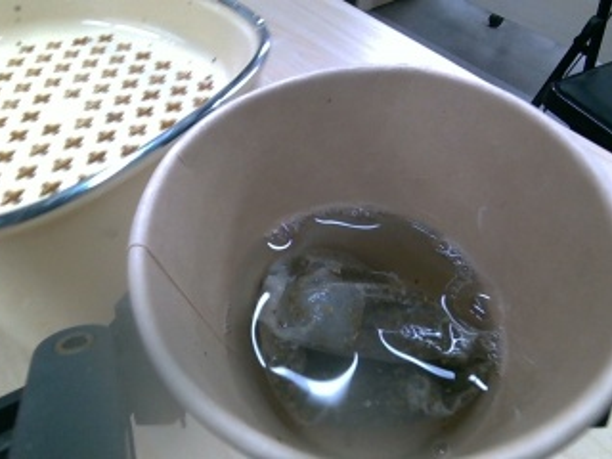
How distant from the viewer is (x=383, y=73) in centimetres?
12.0

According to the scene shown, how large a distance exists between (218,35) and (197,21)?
0.013 metres

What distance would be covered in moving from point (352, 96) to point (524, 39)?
2063mm

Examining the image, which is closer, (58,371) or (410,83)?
(58,371)

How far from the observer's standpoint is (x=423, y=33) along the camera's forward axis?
1.770 meters

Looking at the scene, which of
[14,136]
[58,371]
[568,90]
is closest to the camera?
[58,371]

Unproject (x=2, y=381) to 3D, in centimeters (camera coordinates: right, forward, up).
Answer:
(-14.3, 19.8, -7.2)

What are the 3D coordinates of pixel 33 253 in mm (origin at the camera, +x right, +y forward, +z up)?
(-83, 127, -7)

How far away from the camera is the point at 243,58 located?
6.58 inches

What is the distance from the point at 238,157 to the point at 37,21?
152mm

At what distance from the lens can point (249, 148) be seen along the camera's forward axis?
0.117m

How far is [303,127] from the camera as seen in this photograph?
124 mm

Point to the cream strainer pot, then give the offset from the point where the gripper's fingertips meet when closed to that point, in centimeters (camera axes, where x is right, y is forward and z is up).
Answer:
(54, 106), offset (-11.0, 5.3, 5.5)

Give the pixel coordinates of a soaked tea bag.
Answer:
[341, 310]

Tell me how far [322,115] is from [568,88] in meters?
0.895

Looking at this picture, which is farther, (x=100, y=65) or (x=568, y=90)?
(x=568, y=90)

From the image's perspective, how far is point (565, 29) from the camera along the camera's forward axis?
49.23 inches

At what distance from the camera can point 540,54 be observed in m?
1.707

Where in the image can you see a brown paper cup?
(389, 249)

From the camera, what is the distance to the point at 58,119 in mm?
159
